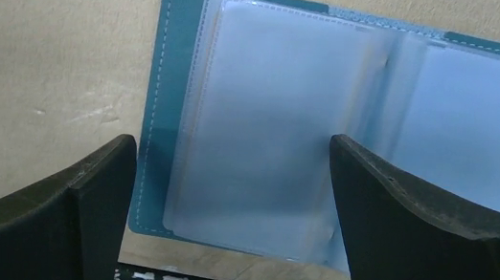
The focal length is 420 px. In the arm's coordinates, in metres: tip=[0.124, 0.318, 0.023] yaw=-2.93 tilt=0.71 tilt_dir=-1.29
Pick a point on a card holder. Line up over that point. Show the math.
Card holder: at (360, 118)
Where the gripper would land: (233, 138)
Gap right in the image ≈ 0.047 m
Gap up in the image ≈ 0.008 m
Image right, in the arm's axes = (cos(yaw), sin(yaw)) = (cos(-2.93), sin(-2.93)) = (-0.978, -0.210)
Image up, in the arm's axes = (-sin(yaw), cos(yaw)) = (0.210, -0.978)
Move = gap right × image right + gap up × image up = 0.047 × (-0.978, -0.210) + 0.008 × (0.210, -0.978) = (-0.044, -0.018) m
Target = tip + move = (0.124, 0.318) + (-0.044, -0.018) = (0.080, 0.300) m
Length of the move = √((-0.044)² + (-0.018)²) = 0.048 m
Already lined up (within 0.02 m)? 0.048 ≥ 0.02, so no
